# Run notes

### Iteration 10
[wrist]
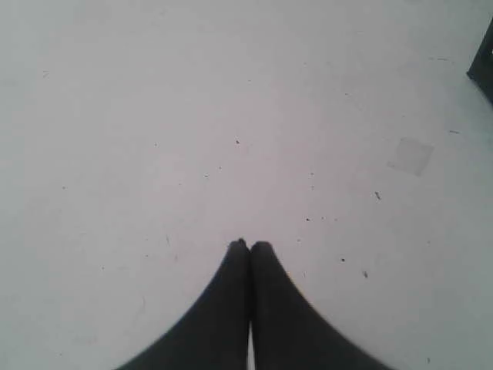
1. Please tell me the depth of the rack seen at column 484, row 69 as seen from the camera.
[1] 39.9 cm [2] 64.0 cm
[1] 39.9 cm
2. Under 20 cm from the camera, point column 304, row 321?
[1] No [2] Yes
[2] Yes
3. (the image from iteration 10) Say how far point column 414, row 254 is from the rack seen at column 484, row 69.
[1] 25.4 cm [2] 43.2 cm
[1] 25.4 cm

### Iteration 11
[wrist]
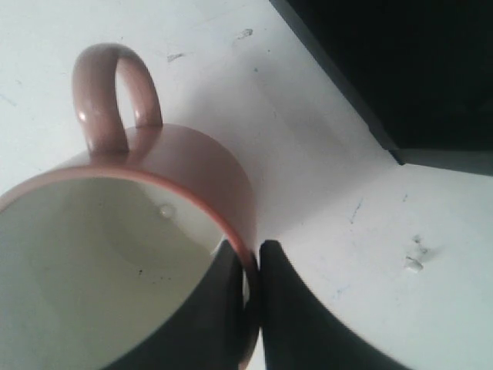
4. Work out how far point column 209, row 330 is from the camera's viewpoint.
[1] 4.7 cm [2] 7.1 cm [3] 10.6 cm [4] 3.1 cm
[2] 7.1 cm
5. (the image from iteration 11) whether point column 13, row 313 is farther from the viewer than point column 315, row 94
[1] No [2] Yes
[1] No
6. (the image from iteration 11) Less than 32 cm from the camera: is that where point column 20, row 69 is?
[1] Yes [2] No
[1] Yes
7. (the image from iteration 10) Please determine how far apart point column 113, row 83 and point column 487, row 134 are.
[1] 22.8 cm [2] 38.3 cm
[2] 38.3 cm
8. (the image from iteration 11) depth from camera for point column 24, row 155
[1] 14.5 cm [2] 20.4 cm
[2] 20.4 cm
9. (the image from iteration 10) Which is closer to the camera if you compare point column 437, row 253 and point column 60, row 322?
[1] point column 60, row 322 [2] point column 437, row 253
[1] point column 60, row 322
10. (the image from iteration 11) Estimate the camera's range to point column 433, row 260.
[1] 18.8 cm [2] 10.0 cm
[1] 18.8 cm
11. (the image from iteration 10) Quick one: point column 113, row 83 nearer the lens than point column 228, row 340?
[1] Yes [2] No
[2] No
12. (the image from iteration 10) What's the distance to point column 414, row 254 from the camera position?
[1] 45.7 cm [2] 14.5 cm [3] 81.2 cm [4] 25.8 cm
[4] 25.8 cm
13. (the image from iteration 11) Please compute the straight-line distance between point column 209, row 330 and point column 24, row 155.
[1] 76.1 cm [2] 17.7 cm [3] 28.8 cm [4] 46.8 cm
[2] 17.7 cm
